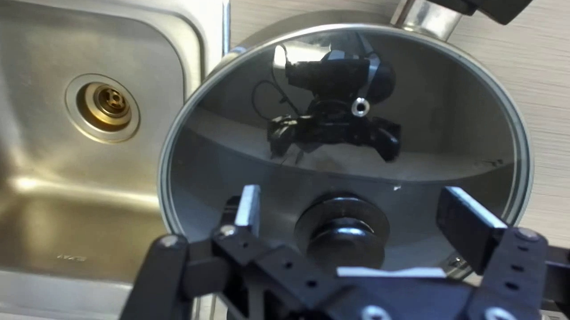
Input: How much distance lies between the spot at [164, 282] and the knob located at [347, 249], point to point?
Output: 12.0 cm
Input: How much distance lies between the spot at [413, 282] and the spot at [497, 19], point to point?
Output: 14.3 cm
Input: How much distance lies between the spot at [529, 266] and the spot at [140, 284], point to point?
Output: 10.8 cm
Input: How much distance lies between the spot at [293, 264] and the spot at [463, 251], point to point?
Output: 8.8 cm
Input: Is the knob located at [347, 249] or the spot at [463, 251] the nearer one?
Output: the spot at [463, 251]
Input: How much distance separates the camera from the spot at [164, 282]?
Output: 9.0 cm
